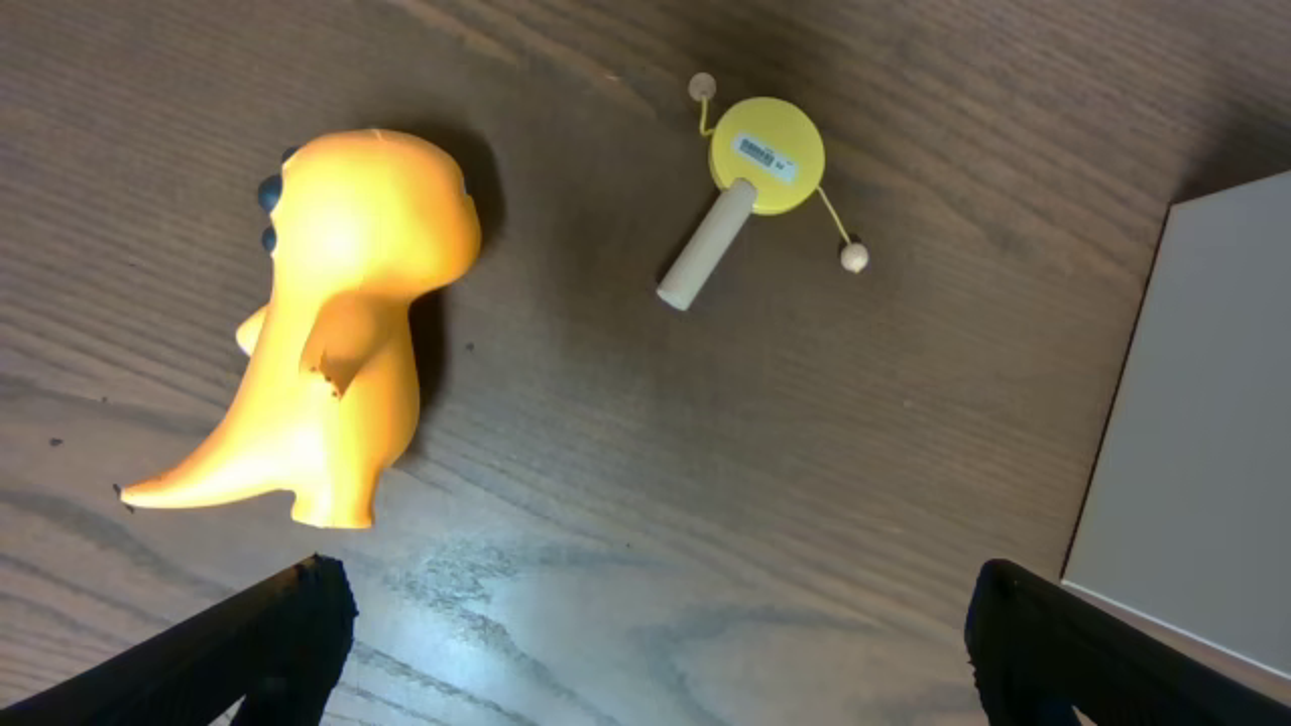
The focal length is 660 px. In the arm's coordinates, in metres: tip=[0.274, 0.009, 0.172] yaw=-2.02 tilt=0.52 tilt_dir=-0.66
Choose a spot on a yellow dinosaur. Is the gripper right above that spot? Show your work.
Yellow dinosaur: pixel (374, 232)
Spot straight below the gripper: (595, 466)
Gap right in the picture ≈ -0.076 m
Gap up in the picture ≈ 0.082 m
Picture right, in the arm's axes = (cos(yaw), sin(yaw)) = (cos(-2.02), sin(-2.02)) = (-0.434, -0.901)
Picture up, in the arm's axes = (-sin(yaw), cos(yaw)) = (0.901, -0.434)
Move = gap right · picture right + gap up · picture up = -0.076 · (-0.434, -0.901) + 0.082 · (0.901, -0.434) = (0.107, 0.033) m
New position = tip + move = (0.274, 0.009) + (0.107, 0.033) = (0.381, 0.042) m
Length of the move = √(0.107² + 0.033²) = 0.112 m
Lined up (within 0.02 m)? 0.112 ≥ 0.02, so no
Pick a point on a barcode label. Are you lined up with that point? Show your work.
Barcode label: pixel (751, 148)
Spot straight below the gripper: (595, 466)
Gap right in the picture ≈ 0.063 m
Gap up in the picture ≈ 0.135 m
Picture right, in the arm's axes = (cos(yaw), sin(yaw)) = (cos(-2.02), sin(-2.02)) = (-0.434, -0.901)
Picture up, in the arm's axes = (-sin(yaw), cos(yaw)) = (0.901, -0.434)
Move = gap right · picture right + gap up · picture up = 0.063 · (-0.434, -0.901) + 0.135 · (0.901, -0.434) = (0.094, -0.115) m
New position = tip + move = (0.274, 0.009) + (0.094, -0.115) = (0.368, -0.106) m
Length of the move = √(0.094² + (-0.115)²) = 0.149 m
Lined up (within 0.02 m)? 0.149 ≥ 0.02, so no
